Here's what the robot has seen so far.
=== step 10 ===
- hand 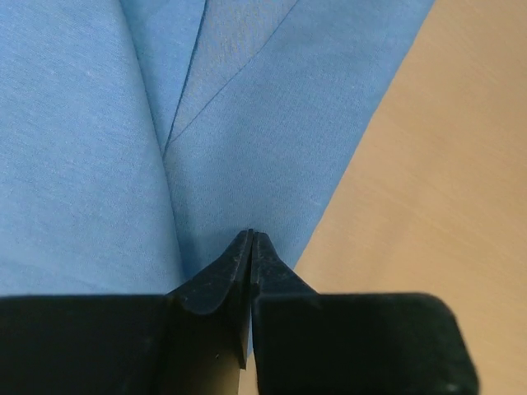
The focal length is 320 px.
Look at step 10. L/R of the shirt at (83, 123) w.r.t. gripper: Left
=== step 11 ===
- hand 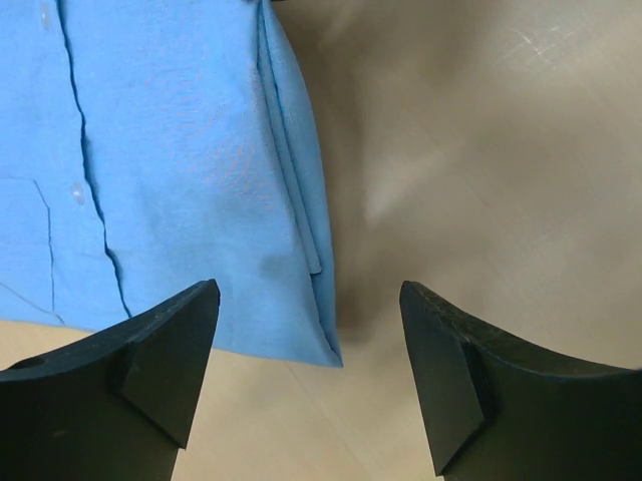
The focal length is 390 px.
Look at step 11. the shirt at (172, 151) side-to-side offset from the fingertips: Left by 6.5 cm
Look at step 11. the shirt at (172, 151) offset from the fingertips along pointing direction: 6.9 cm
